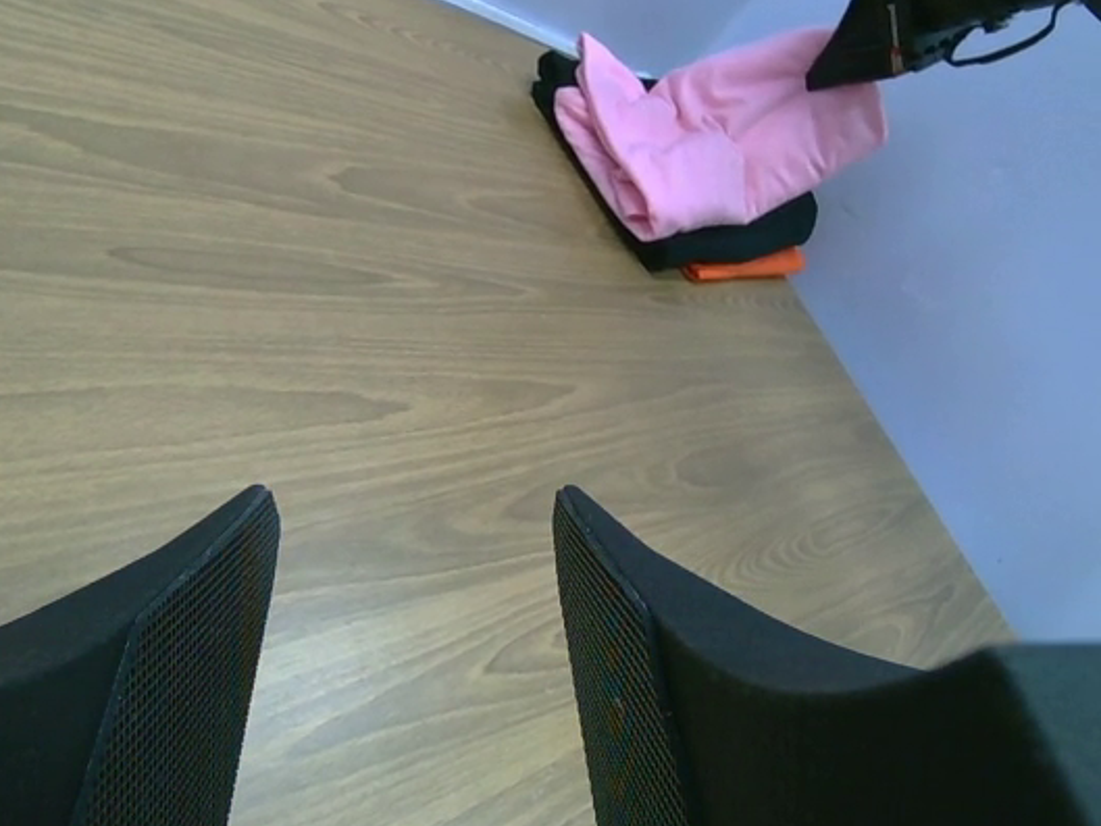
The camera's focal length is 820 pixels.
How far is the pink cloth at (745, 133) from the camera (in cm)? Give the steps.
Real size ≈ 24.7 cm
Edges: (569, 139), (886, 130)
Apparent size = √((886 − 569)² + (139 − 130)²) = 317 px
Depth = focal length × real size ÷ apparent size = 820 × 24.7 ÷ 317 = 63.9 cm
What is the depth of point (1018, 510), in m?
0.71
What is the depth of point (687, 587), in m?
0.10
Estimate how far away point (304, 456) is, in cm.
35.0
